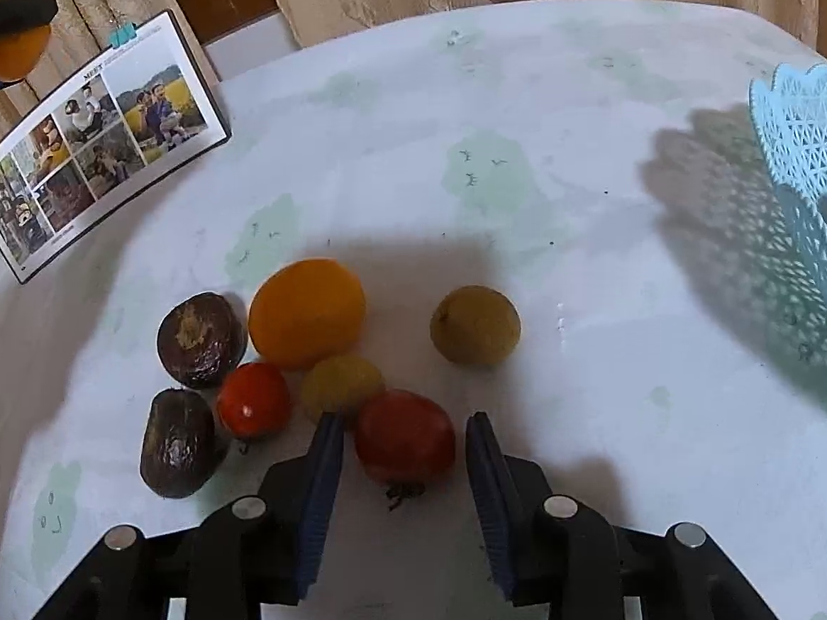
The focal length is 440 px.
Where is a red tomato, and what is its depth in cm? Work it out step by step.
Pixel: (403, 436)
Endpoints: (404, 391), (404, 482)
Apparent size = 482 - 391 = 91 px
Real size: about 2.5 cm
Distance = focal length * real size / apparent size = 440 * 2.5 / 91 = 12.1 cm
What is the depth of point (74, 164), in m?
0.31
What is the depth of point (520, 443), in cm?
12.1
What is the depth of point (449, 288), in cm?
16.5
